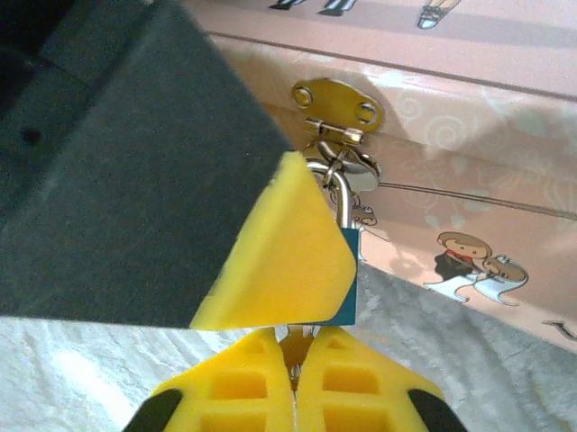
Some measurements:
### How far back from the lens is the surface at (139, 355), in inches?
7.9 in.

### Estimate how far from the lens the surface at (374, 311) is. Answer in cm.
19.8 cm.

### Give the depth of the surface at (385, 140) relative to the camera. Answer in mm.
92 mm.

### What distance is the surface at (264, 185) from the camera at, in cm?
6.2 cm.

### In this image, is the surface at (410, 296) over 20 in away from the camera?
No.

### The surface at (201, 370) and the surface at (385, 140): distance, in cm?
7.0 cm.

